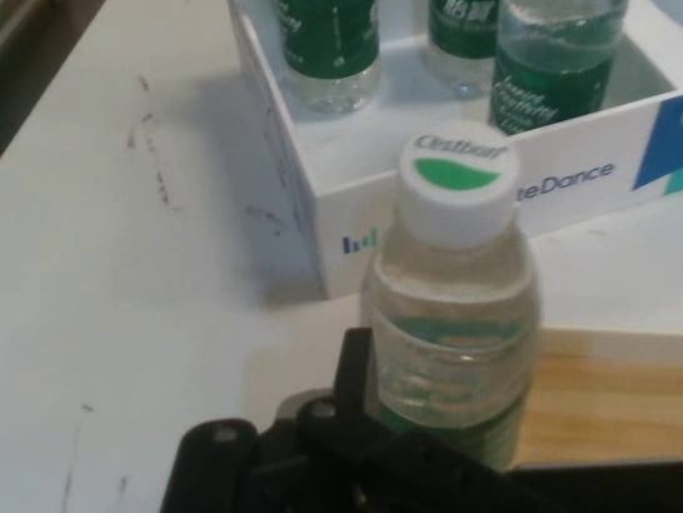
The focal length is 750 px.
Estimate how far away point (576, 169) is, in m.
0.392
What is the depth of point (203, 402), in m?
0.357
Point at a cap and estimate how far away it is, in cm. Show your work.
Position in the image: (459, 168)
Edges: (455, 249), (462, 122)
Apparent span = sqrt((462 - 455)^2 + (249 - 122)^2) = 127 px
Actual span: about 3.4 cm
Distance = focal length * actual span / apparent span = 750 * 3.4 / 127 = 20.1 cm
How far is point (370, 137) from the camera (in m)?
0.471
